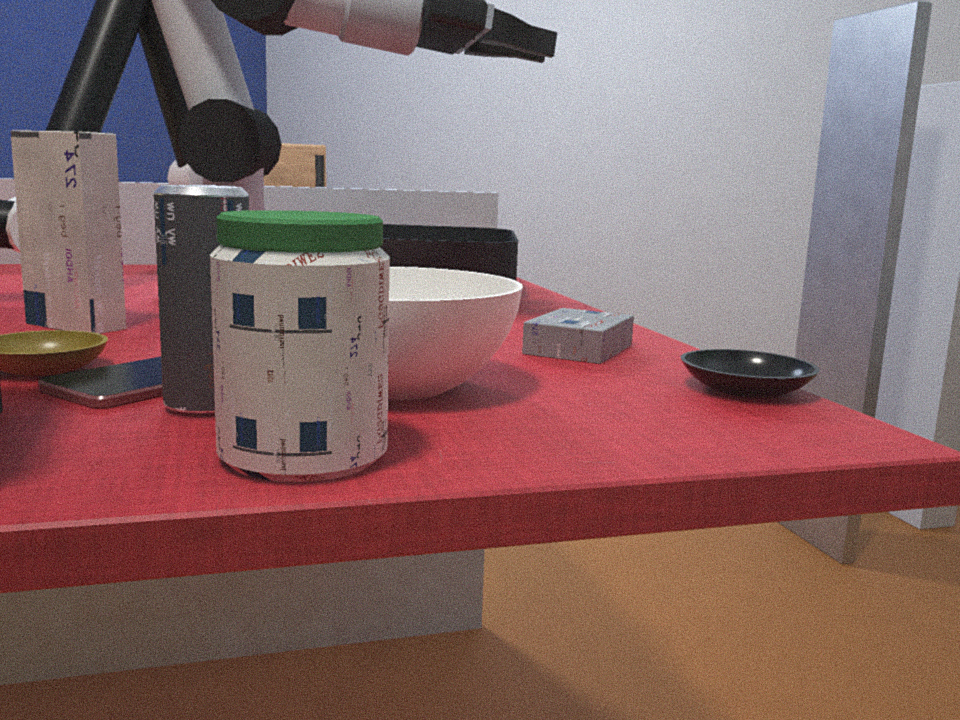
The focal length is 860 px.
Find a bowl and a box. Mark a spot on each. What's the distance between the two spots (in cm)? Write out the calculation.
Bowl: at (749, 367), depth ≈ 65.7 cm
Box: at (69, 230), depth ≈ 72.3 cm
Difference across the image ≈ 56.2 cm
Depth difference = 72.3 - 65.7 = 6.6 cm
Distance = sqrt(difference across the image^2 + depth difference^2) = sqrt(56.2^2 + 6.6^2) = 56.6 cm
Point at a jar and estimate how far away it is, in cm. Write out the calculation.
Pixel: (300, 343)
Opposite edges: (213, 346), (388, 346)
Apparent size = 388 - 213 = 175 px
Real size ≈ 8.3 cm
Depth = focal length * real size / apparent size = 860 * 8.3 / 175 = 40.8 cm
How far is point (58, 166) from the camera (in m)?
0.715
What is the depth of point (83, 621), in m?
1.325
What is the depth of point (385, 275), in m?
0.420
